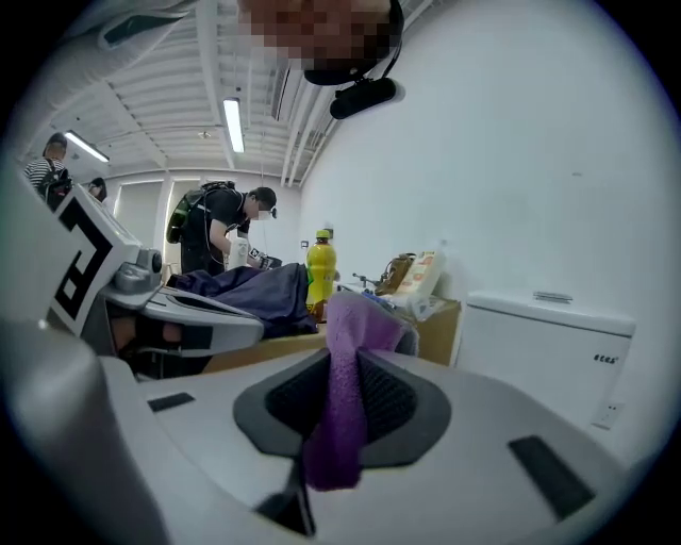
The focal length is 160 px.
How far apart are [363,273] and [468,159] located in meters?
0.868

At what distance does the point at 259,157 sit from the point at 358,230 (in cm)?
323.4

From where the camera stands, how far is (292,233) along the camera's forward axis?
332.7cm

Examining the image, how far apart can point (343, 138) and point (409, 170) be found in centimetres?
123.3

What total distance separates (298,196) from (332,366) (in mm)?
3818

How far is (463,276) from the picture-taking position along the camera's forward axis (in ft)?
1.652

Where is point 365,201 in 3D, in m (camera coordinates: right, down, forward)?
(0.164, -0.503, 1.091)

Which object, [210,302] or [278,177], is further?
[278,177]

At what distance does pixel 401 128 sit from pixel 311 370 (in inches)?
45.86

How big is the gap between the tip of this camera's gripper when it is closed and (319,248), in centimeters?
26.1

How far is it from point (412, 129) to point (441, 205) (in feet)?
1.665

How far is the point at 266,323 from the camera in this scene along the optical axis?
9.43 inches

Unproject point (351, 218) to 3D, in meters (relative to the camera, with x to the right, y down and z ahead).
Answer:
(0.075, -0.437, 1.280)

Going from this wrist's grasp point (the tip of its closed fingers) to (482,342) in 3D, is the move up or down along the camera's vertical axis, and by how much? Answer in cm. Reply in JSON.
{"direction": "down", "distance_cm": 10.0}

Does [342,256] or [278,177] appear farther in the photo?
[278,177]

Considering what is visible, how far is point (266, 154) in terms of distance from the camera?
2716 mm

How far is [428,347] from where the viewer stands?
0.427 meters

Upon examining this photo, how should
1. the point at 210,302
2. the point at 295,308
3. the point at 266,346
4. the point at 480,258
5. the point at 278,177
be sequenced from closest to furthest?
the point at 210,302, the point at 266,346, the point at 295,308, the point at 480,258, the point at 278,177

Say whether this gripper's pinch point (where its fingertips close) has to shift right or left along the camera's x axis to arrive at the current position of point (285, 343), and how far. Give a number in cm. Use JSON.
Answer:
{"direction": "left", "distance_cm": 8.6}

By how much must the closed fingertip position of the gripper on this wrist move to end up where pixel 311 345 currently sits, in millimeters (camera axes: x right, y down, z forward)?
(-47, 72, 152)

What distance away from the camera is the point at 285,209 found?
128.72 inches

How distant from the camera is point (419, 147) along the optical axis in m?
0.636

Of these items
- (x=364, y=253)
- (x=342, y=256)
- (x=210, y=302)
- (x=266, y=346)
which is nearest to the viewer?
(x=210, y=302)

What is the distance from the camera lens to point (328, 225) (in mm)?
1775

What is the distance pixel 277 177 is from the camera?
3.172 metres

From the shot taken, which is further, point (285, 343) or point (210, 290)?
point (210, 290)

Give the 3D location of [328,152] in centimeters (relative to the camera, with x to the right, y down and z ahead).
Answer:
(-19.4, -161.9, 189.0)
